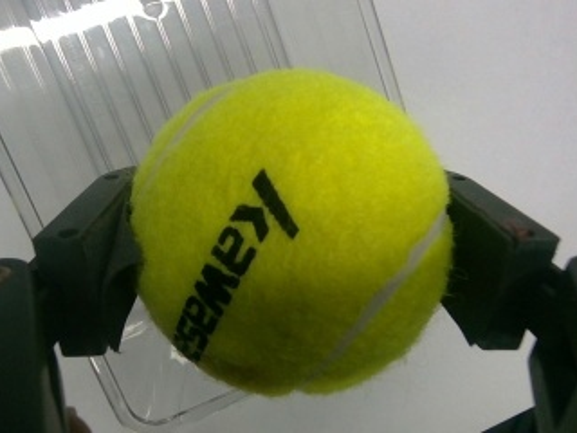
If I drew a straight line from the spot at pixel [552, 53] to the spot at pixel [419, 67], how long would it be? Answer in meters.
0.071 m.
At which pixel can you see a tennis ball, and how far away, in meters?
[291, 231], 0.056 m
